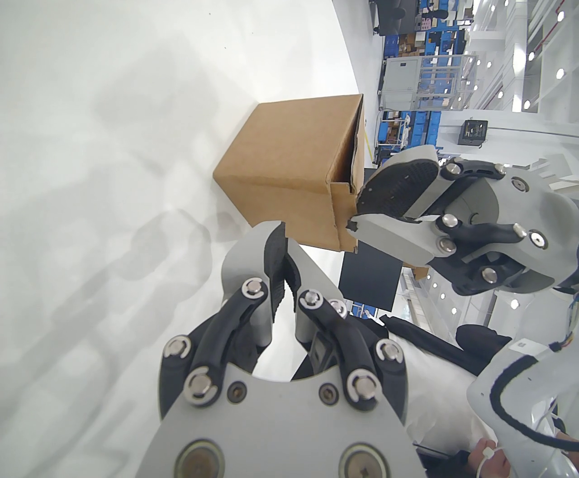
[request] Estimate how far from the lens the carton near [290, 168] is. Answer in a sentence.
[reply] From the lens, the carton near [290, 168] is about 0.127 meters away.
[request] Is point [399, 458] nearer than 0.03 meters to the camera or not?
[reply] no
